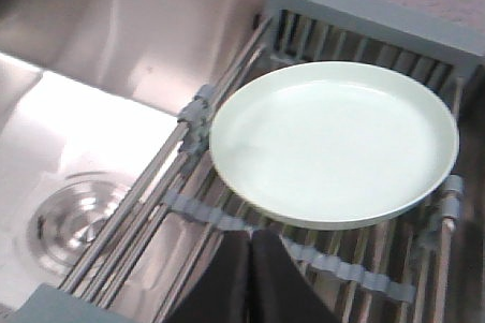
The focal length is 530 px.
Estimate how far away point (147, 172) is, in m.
0.32
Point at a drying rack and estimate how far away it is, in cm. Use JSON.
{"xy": [371, 276], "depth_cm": 36.1}
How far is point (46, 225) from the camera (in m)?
0.49
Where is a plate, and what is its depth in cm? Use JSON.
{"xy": [334, 141], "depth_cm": 40.4}
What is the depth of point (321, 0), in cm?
46.0
